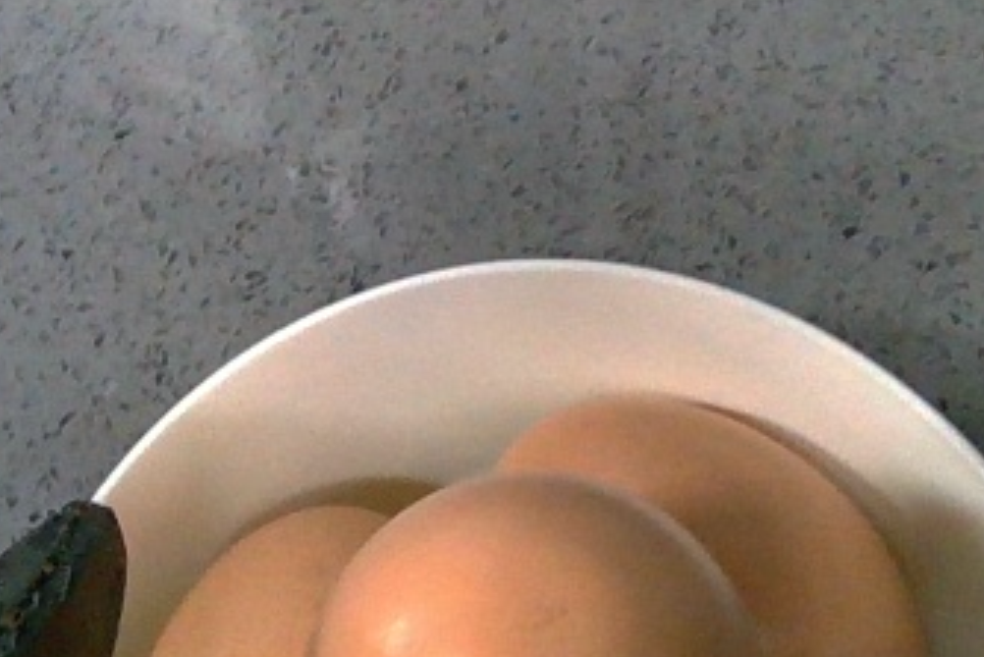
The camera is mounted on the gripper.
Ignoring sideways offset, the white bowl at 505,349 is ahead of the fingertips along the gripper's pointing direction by 2 inches.
